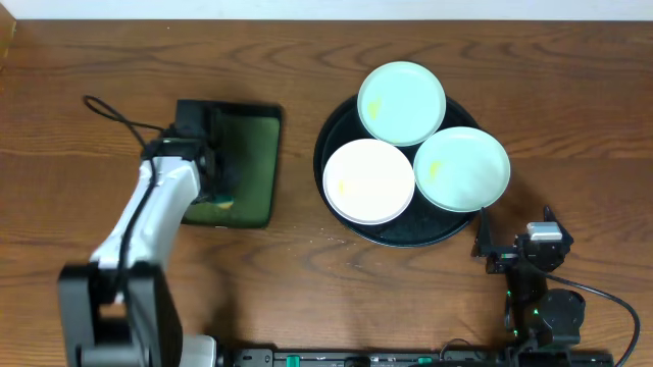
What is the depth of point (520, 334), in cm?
66.0
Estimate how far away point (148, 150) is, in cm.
58.7
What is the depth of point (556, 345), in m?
0.593
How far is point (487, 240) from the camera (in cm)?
70.6
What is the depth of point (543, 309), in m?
0.591
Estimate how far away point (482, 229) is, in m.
0.722
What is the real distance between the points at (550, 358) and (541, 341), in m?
0.050
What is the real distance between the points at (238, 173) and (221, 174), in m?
0.035
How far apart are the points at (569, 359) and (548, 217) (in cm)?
21.3
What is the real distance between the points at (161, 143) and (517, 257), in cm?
53.0
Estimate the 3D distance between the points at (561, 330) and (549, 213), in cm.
21.5
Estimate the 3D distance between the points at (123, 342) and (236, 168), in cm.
38.0
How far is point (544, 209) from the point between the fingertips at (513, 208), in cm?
4.8
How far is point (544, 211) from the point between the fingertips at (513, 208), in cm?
4.8
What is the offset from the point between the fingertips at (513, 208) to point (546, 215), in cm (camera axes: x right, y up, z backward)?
4.9, -1.1, 1.0
